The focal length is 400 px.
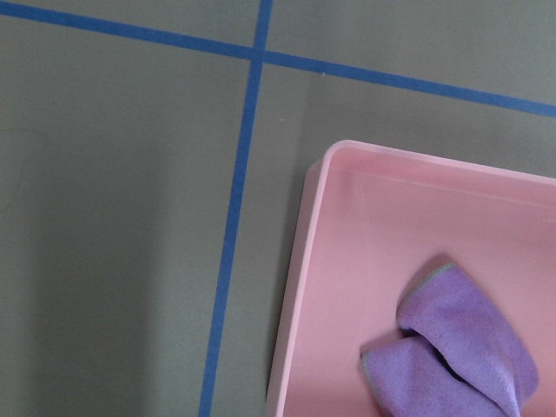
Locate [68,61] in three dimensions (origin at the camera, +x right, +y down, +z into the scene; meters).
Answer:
(-0.164, -0.114, 0.312)

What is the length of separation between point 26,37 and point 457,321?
1.323 ft

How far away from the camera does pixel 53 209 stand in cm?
32.0

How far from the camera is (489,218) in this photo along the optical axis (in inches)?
14.27

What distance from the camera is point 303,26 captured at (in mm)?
334

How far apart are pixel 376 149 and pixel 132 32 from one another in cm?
21.7

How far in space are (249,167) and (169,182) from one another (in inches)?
2.62

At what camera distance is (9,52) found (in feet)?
1.00

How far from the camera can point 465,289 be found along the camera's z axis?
34.0 cm

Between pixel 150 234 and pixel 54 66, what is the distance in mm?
150

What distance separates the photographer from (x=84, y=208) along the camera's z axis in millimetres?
323

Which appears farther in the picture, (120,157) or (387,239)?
(387,239)

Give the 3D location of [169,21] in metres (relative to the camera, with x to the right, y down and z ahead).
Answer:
(-0.087, -0.149, 0.321)

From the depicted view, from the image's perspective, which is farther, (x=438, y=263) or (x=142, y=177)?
(x=438, y=263)

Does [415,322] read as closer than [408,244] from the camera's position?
Yes

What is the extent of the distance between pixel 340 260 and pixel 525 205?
0.18m

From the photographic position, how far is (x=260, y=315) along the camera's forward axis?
1.135ft

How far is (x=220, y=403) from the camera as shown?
0.35 meters

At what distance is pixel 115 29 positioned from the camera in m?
0.32

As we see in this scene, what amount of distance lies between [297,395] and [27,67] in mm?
347

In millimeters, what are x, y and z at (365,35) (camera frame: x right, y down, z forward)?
(73, -146, 340)
